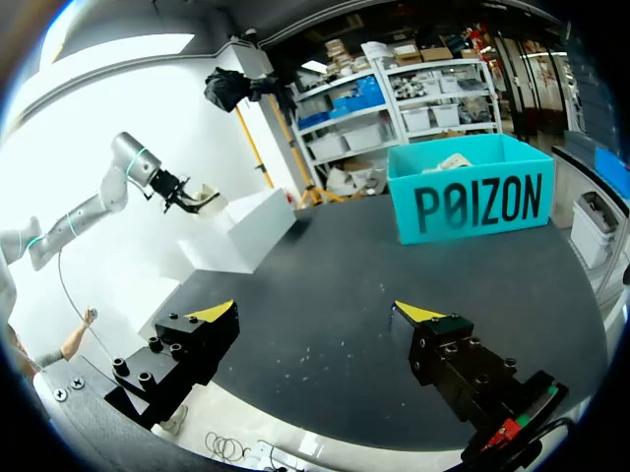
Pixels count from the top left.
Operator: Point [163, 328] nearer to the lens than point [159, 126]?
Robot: Yes.
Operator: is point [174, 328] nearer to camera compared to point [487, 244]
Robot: Yes.
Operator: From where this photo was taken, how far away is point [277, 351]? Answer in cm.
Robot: 32.0 centimetres.
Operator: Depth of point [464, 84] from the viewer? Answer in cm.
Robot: 126.1 centimetres.
